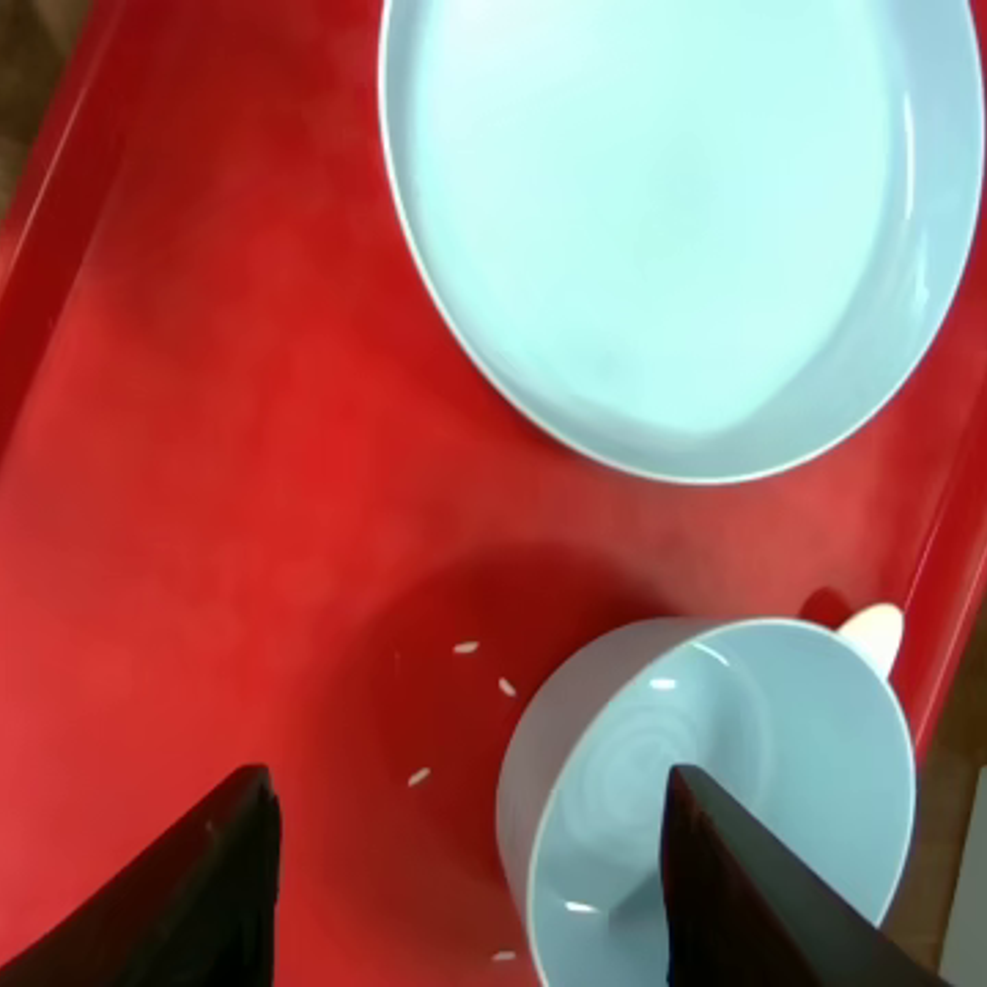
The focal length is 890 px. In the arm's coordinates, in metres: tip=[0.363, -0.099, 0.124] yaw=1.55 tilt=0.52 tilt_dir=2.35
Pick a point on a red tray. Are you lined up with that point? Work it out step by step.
Red tray: at (237, 505)
Going straight down, the gripper lands at: (274, 585)
Offset right in the image ≈ -0.008 m
Offset up in the image ≈ 0.020 m
Image right, in the arm's axes = (cos(yaw), sin(yaw)) = (cos(1.55), sin(1.55)) = (0.021, 1.000)
Image up, in the arm's axes = (-sin(yaw), cos(yaw)) = (-1.000, 0.021)
Move = offset right · image right + offset up · image up = -0.008 · (0.021, 1.000) + 0.020 · (-1.000, 0.021) = (-0.020, -0.008) m
Target = tip + move = (0.363, -0.099) + (-0.020, -0.008) = (0.343, -0.107) m
Length of the move = √((-0.020)² + (-0.008)²) = 0.022 m
Lined up (within 0.02 m)? 0.022 ≥ 0.02, so no
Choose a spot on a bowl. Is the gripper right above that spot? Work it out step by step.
Bowl: at (686, 168)
Going straight down, the gripper lands at: (274, 585)
Offset right in the image ≈ 0.114 m
Offset up in the image ≈ 0.110 m
Image right, in the arm's axes = (cos(yaw), sin(yaw)) = (cos(1.55), sin(1.55)) = (0.021, 1.000)
Image up, in the arm's axes = (-sin(yaw), cos(yaw)) = (-1.000, 0.021)
Move = offset right · image right + offset up · image up = 0.114 · (0.021, 1.000) + 0.110 · (-1.000, 0.021) = (-0.108, 0.116) m
Target = tip + move = (0.363, -0.099) + (-0.108, 0.116) = (0.255, 0.017) m
Length of the move = √((-0.108)² + 0.116²) = 0.158 m
Lined up (within 0.02 m)? 0.158 ≥ 0.02, so no
